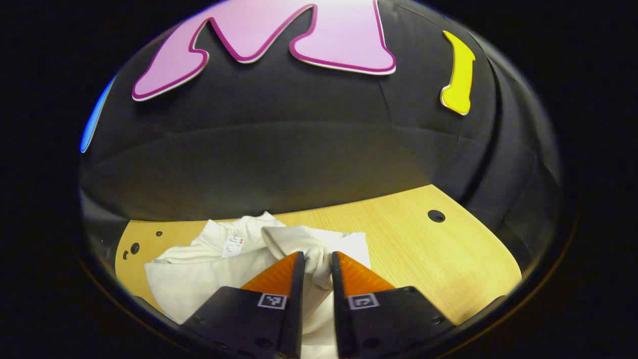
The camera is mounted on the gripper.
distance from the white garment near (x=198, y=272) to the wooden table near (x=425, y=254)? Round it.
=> approximately 18 in
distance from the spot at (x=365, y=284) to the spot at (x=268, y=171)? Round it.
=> approximately 10 in
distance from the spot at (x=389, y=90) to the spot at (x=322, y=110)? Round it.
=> approximately 5 in
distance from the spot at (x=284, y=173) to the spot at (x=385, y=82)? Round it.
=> approximately 11 in
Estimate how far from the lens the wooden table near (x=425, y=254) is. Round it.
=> approximately 10 in
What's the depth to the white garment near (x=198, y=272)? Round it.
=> approximately 7 in
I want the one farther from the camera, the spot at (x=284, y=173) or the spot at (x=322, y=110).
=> the spot at (x=284, y=173)
